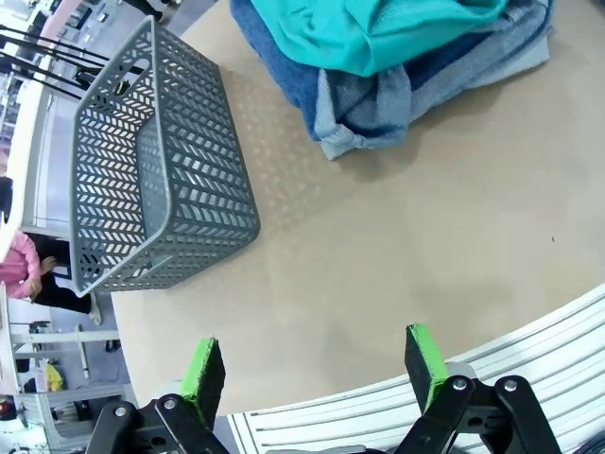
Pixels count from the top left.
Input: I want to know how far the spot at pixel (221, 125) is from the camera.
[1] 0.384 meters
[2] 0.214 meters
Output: 1
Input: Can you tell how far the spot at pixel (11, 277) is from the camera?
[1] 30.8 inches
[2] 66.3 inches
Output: 2
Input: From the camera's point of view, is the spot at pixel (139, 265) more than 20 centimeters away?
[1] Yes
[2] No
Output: 1
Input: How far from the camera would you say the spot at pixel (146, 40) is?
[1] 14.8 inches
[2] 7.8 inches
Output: 1
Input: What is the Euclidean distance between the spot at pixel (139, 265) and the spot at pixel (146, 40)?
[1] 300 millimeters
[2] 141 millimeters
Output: 1
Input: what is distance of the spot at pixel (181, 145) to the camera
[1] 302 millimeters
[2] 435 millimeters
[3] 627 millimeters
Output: 1
